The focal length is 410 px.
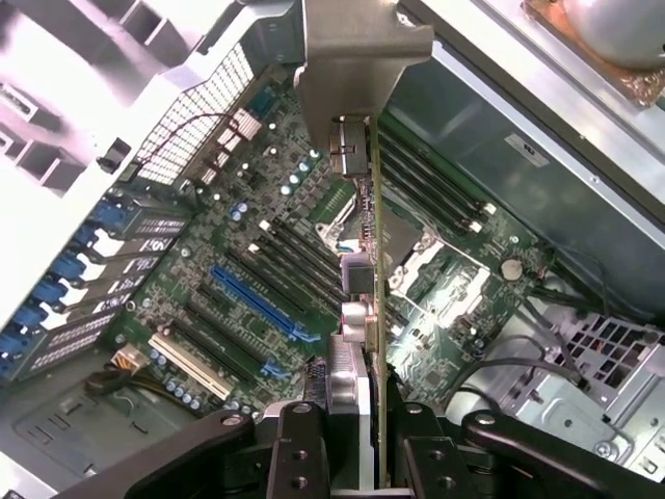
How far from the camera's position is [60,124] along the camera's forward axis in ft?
1.24

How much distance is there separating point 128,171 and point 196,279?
0.16m

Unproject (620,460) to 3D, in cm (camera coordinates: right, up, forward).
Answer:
(21.6, -15.4, 30.2)

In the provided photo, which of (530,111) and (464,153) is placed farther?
(464,153)

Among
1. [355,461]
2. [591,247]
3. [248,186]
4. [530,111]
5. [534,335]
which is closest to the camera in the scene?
[355,461]

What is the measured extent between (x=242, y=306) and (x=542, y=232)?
277 millimetres

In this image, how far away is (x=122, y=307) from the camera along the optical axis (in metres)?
0.37

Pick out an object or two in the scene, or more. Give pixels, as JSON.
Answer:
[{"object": "single gpu", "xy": [376, 292]}]

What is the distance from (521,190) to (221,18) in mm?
240

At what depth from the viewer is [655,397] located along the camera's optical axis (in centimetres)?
30.1

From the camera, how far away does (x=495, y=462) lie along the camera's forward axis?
3.72 inches

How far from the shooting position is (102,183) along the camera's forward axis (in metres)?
0.22

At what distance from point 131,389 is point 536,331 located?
14.79 inches

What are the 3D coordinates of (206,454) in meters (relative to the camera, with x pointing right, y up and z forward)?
(-0.027, -0.044, 0.089)

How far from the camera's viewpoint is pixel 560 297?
0.39 metres

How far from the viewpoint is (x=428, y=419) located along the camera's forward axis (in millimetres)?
105

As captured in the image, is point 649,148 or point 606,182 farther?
point 649,148

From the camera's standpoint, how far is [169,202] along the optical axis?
13.11 inches
